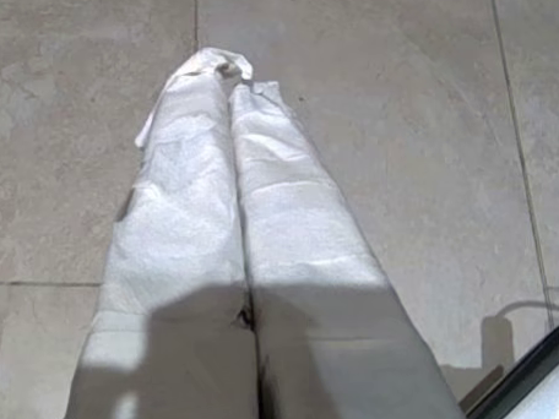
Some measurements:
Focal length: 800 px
[INFO] sensor-to-point at (492, 109) distance: 35.8 inches
[INFO] the point at (466, 140) depth: 35.2 inches
[INFO] the point at (38, 92) depth from viewpoint: 34.6 inches
[INFO] the point at (302, 54) depth from viewpoint: 36.2 inches
[INFO] d(the point at (492, 109), the point at (466, 140)): 1.9 inches
